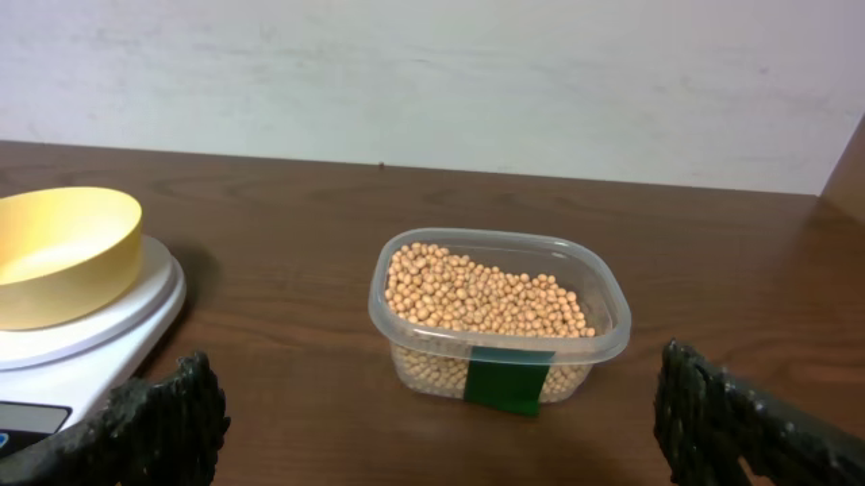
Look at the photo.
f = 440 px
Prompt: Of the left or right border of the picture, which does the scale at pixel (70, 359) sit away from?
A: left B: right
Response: B

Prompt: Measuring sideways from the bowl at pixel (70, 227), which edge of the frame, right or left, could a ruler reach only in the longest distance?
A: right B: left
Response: A

